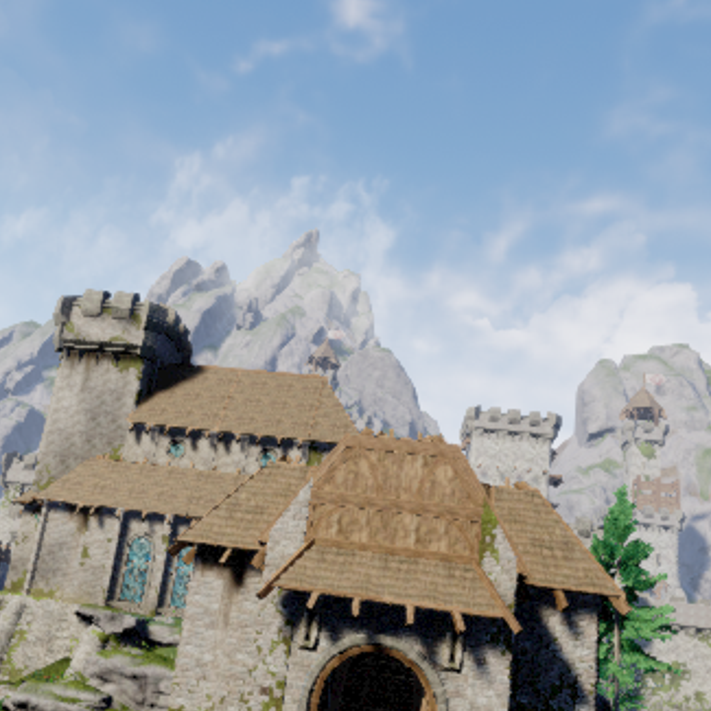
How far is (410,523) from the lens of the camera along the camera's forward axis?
18.0m

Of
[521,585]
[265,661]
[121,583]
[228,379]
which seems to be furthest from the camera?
[228,379]

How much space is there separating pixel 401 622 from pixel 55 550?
1147 inches

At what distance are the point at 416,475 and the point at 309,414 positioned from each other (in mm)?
27098

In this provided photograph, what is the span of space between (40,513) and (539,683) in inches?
1368

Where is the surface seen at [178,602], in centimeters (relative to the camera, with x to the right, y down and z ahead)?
(-1004, 1413, 3740)

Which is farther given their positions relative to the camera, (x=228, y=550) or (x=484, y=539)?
(x=228, y=550)

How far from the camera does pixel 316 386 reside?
47.7 m

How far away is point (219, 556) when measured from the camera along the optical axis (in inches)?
818

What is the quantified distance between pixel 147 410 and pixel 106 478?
5.85 m

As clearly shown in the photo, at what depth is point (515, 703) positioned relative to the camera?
18.9 metres

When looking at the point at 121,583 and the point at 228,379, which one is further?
the point at 228,379

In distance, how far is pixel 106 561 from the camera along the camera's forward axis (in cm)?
3839

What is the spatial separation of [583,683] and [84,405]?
119ft

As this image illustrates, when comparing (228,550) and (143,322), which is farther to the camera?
(143,322)

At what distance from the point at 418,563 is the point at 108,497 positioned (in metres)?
27.7

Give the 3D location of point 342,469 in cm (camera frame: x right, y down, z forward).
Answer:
(-40, 320, 1868)

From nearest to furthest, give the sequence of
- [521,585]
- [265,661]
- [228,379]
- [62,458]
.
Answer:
[265,661] → [521,585] → [62,458] → [228,379]

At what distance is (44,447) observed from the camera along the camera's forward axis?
44386 millimetres

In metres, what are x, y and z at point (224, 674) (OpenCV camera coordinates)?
(-3.89, 9.53, 19.41)

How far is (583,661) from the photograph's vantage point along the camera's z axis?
758 inches

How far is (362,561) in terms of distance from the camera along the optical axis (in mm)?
17438

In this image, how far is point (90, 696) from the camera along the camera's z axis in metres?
22.6
